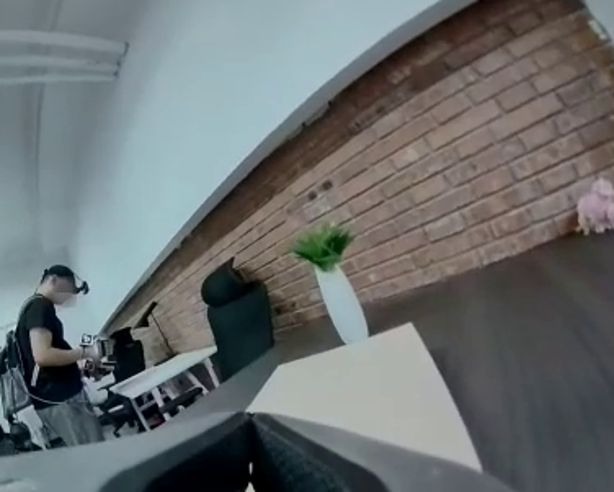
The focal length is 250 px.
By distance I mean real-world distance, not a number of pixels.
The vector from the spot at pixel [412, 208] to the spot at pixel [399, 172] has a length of 119 mm.
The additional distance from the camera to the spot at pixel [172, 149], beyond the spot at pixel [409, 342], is 796 mm.
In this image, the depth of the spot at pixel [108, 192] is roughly 1660 mm.
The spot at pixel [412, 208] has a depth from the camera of 790 mm.
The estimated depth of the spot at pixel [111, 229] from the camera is 1744 mm.
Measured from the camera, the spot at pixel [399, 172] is 793 mm away.
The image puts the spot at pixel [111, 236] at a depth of 1762 mm.
